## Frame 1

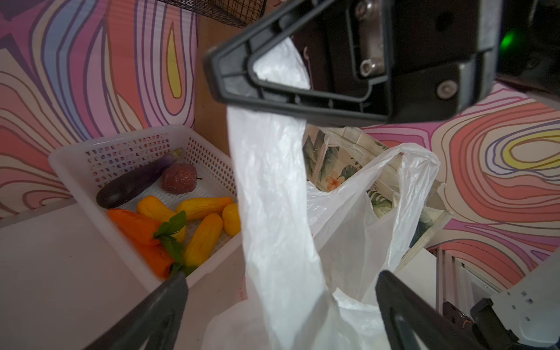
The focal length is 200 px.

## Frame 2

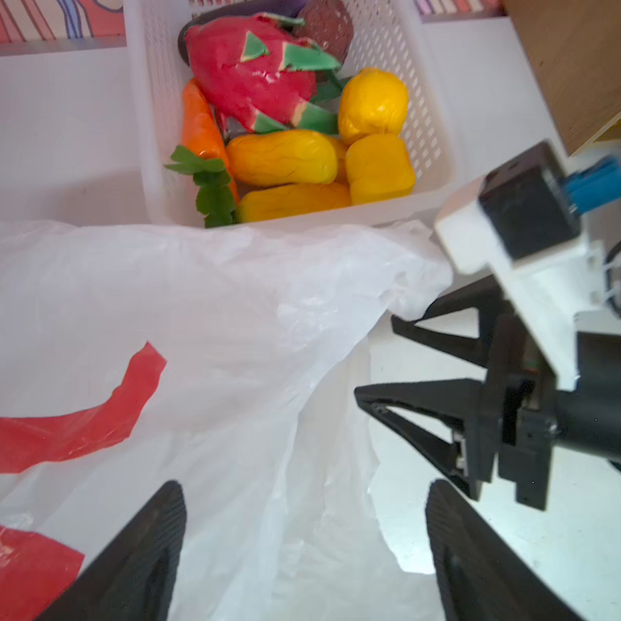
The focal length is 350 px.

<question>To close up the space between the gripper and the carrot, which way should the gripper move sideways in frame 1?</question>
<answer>left</answer>
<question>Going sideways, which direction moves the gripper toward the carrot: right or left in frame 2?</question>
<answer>left</answer>
